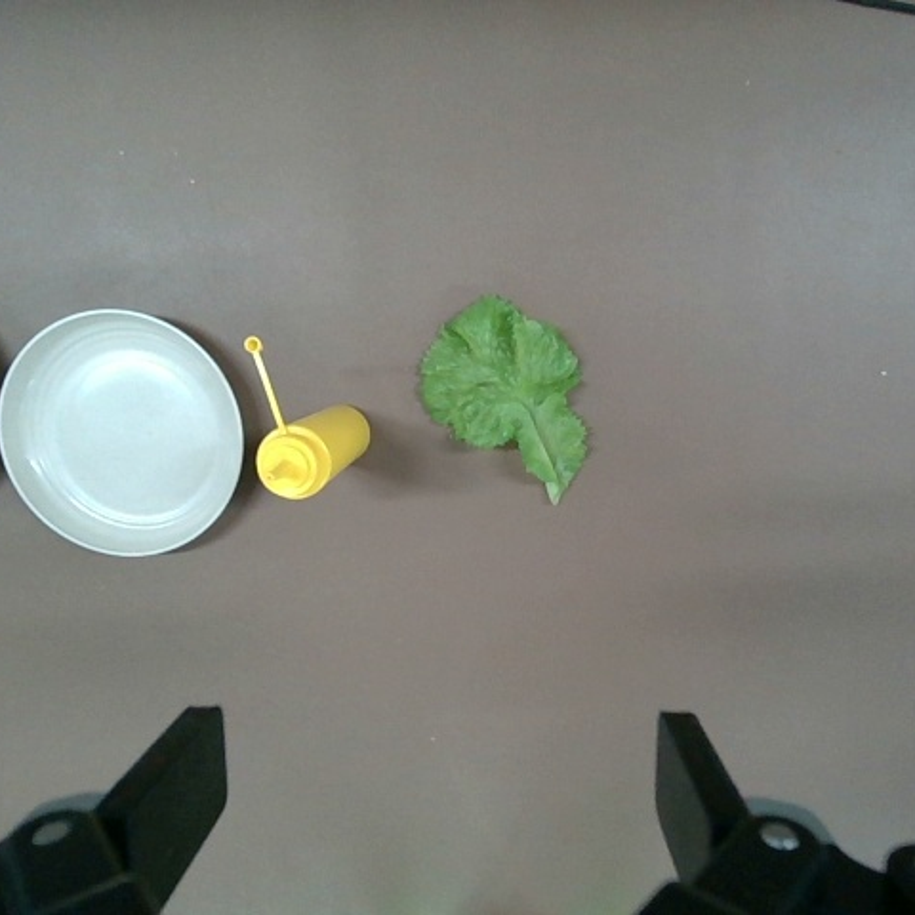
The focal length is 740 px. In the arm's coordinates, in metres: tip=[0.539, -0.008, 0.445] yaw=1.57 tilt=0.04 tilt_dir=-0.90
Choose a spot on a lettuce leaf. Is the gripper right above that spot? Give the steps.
Lettuce leaf: at (498, 370)
Going straight down, the gripper lands at: (493, 458)
Gap right in the image ≈ 0.006 m
Gap up in the image ≈ 0.071 m
Image right, in the arm's axes = (cos(yaw), sin(yaw)) = (cos(1.57), sin(1.57)) = (0.001, 1.000)
Image up, in the arm's axes = (-sin(yaw), cos(yaw)) = (-1.000, 0.001)
Move = gap right · image right + gap up · image up = 0.006 · (0.001, 1.000) + 0.071 · (-1.000, 0.001) = (-0.071, 0.006) m
Goal = tip + move = (0.539, -0.008) + (-0.071, 0.006) = (0.468, -0.002) m
Distance to move = √((-0.071)² + 0.006²) = 0.071 m
Lined up (within 0.02 m)? 0.071 ≥ 0.02, so no
